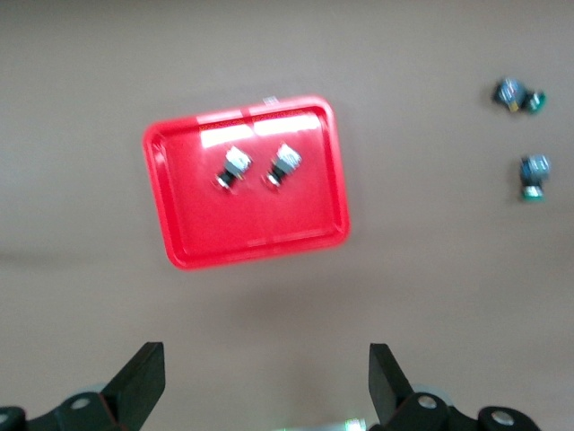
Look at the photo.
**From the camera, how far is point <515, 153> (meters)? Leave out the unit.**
0.635

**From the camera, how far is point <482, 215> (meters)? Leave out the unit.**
0.657

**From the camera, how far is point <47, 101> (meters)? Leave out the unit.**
0.612

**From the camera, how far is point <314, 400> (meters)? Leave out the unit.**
0.716

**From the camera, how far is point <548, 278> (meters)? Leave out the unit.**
0.681

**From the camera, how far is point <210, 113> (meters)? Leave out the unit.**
0.607

